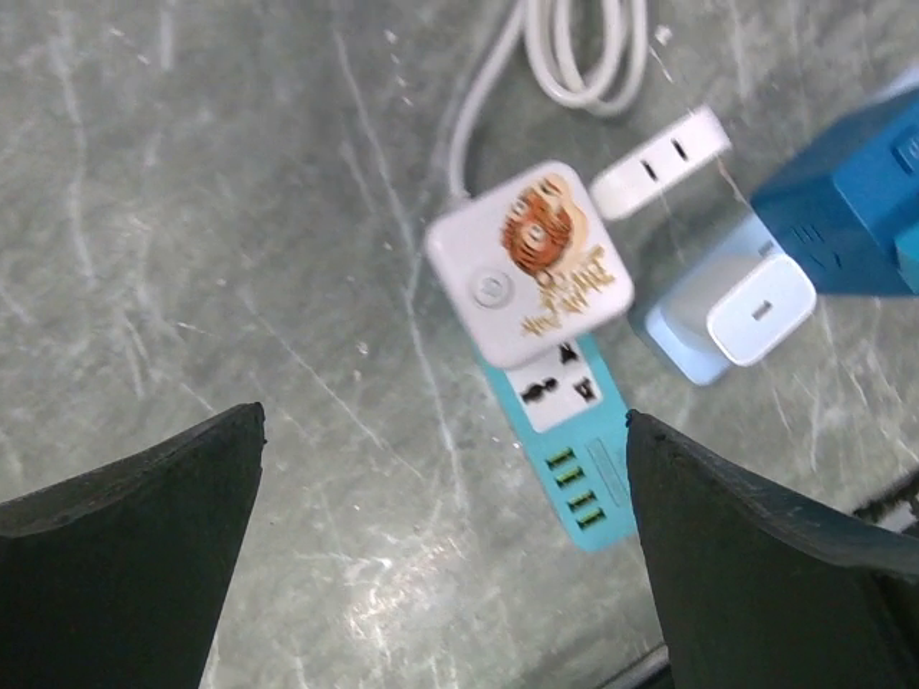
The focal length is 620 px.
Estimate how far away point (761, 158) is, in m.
0.30
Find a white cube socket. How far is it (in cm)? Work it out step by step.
Location: (523, 257)
Opposite edges: (454, 305), (603, 227)
Size in the image = sqrt((603 - 454)**2 + (305 - 227)**2) = 168 px
Actual size ~ 5.6 cm
Distance from the camera = focal length * actual size / size in the image = 620 * 5.6 / 168 = 20.7 cm
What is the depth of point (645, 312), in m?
0.30
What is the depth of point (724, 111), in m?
0.30
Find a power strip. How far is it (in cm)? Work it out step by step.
Location: (562, 401)
Opposite edges: (530, 459), (627, 411)
Size in the image = sqrt((627 - 530)**2 + (459 - 411)**2) = 108 px
Actual size ~ 4.8 cm
Distance from the camera = focal length * actual size / size in the image = 620 * 4.8 / 108 = 27.6 cm
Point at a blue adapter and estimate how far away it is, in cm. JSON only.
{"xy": [912, 147], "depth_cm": 21.4}
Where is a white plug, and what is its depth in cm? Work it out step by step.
Location: (629, 185)
Opposite edges: (597, 206), (720, 123)
Size in the image = sqrt((720 - 597)**2 + (206 - 123)**2) = 148 px
Actual size ~ 5.1 cm
Distance from the camera = focal length * actual size / size in the image = 620 * 5.1 / 148 = 21.4 cm
